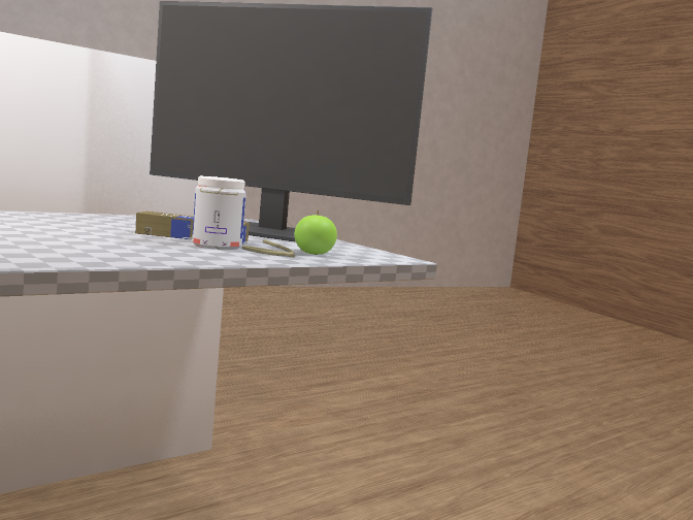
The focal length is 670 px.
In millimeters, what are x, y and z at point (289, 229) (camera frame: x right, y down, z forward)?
(-125, -67, 1475)

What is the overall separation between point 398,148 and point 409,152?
25 mm

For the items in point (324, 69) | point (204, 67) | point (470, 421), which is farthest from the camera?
point (470, 421)

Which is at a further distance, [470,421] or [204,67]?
[470,421]

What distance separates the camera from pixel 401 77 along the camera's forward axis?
131.6 cm

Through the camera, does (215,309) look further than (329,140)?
Yes

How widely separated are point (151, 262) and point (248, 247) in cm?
23.5

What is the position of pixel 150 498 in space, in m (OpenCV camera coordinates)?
(-0.478, 0.581, 1.651)

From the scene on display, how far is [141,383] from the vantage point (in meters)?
1.79

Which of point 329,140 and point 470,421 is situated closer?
point 329,140

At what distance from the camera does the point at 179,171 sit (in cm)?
151.0

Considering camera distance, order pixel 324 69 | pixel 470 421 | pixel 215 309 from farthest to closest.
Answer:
pixel 470 421, pixel 215 309, pixel 324 69

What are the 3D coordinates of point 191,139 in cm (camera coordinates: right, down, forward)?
(-34.2, -26.5, 149.2)

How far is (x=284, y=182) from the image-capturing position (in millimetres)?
1425

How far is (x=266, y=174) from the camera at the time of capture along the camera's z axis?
1.44 metres

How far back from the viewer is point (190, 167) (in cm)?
150.0

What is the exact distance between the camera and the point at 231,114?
1.45 metres

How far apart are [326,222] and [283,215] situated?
0.30 m

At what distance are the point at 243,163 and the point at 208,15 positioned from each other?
0.32 meters

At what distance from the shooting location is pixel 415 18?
129.6 centimetres

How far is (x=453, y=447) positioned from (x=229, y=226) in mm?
1308

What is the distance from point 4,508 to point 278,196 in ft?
3.12

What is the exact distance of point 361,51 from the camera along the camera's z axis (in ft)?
4.39
